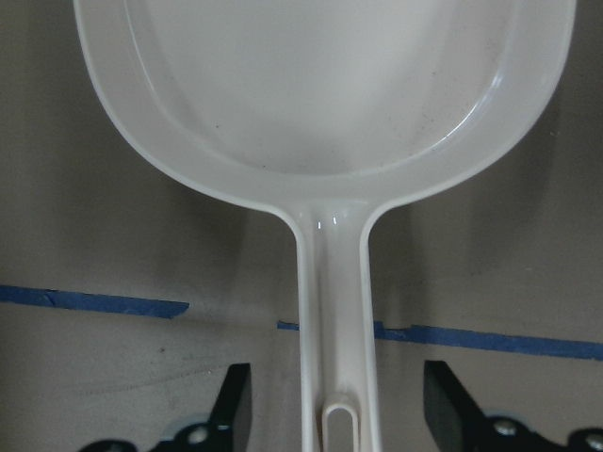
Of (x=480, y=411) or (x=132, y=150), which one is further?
(x=132, y=150)

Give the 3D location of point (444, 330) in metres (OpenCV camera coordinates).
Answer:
(0.079, 0.059, 0.246)

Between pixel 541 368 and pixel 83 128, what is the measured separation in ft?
0.95

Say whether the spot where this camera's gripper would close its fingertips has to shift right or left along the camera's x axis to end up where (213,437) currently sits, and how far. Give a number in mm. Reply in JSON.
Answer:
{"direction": "left", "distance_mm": 34}

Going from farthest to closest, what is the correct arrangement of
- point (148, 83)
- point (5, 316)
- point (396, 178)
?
point (5, 316) → point (148, 83) → point (396, 178)

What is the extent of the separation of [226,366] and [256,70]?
0.548 feet

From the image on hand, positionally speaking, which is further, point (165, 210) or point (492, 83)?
point (165, 210)

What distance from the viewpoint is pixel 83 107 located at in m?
0.24

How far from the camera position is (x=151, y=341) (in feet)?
0.83

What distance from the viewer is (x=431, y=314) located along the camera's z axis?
245 millimetres

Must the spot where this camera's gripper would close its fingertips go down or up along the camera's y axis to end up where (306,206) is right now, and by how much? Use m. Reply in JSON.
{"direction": "up", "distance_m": 0.066}

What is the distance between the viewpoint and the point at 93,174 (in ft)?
0.81

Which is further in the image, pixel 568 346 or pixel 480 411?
pixel 568 346

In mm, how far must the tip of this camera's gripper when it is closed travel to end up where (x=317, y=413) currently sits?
21

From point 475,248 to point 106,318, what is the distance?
21.2 centimetres

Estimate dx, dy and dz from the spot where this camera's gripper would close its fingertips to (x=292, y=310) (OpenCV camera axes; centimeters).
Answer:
(-1.8, -1.0, 8.8)

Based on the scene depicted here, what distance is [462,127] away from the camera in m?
0.23

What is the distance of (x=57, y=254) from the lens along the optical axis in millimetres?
250

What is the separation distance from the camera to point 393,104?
236 millimetres

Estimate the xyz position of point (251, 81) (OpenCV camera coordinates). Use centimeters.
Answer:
(-2.8, -7.9, 23.8)

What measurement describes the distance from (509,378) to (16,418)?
0.29 meters

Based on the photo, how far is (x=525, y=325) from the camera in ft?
0.80

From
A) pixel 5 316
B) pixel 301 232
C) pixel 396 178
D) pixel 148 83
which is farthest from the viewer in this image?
pixel 5 316

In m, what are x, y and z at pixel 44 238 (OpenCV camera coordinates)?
(-0.148, 0.007, 0.249)

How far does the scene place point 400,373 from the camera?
0.814ft

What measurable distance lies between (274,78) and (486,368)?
0.20m

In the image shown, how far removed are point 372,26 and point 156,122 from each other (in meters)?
0.12
